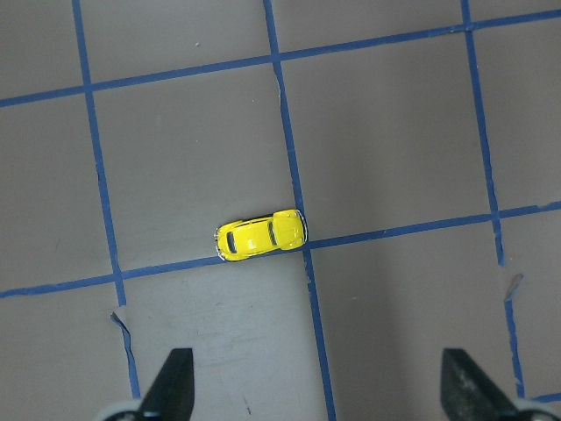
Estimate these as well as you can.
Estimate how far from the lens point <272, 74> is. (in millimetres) 508 mm
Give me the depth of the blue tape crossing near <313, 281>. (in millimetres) 512 mm
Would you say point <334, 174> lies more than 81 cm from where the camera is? No
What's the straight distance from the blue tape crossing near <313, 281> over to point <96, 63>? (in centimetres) 38.7 cm
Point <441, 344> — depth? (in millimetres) 510 mm
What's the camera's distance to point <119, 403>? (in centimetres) 51.5 cm
